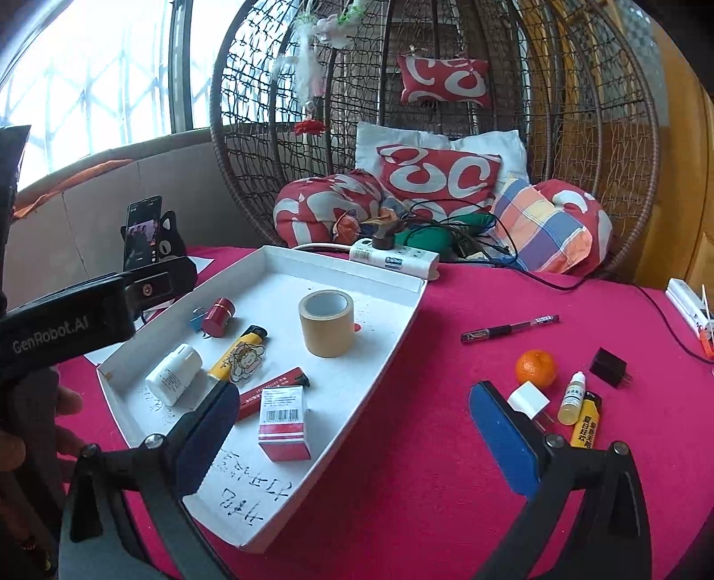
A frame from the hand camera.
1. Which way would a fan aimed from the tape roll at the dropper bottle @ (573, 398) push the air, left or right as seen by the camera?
right
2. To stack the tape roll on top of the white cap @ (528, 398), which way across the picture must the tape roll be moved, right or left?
right
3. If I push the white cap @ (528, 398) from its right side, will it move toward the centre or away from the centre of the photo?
toward the centre
